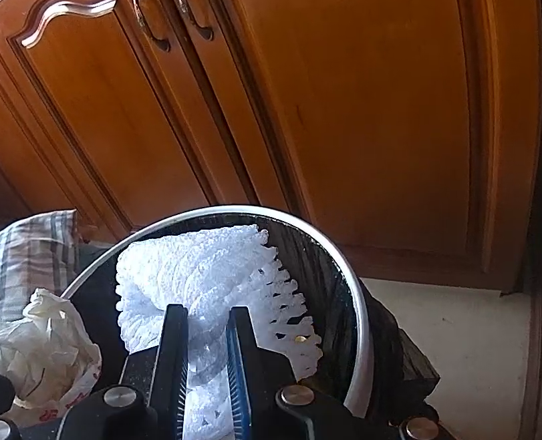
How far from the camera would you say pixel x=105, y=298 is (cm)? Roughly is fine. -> ~27 centimetres
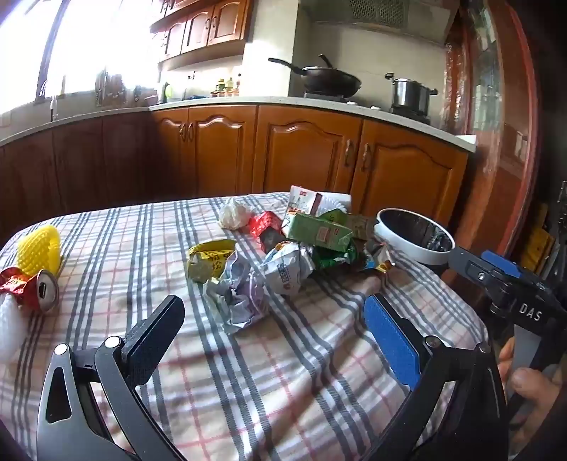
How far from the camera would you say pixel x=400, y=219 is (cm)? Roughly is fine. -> ~51 centimetres
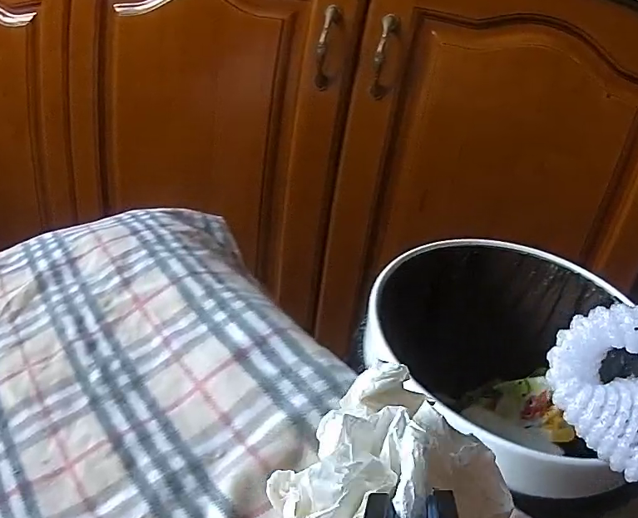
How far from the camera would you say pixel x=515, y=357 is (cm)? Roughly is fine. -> ~40 centimetres
